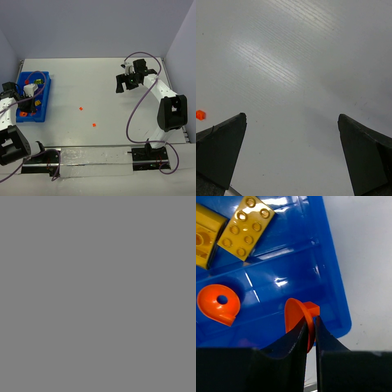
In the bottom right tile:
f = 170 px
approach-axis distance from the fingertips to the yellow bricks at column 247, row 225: 8.8 centimeters
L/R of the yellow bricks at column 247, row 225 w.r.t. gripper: Left
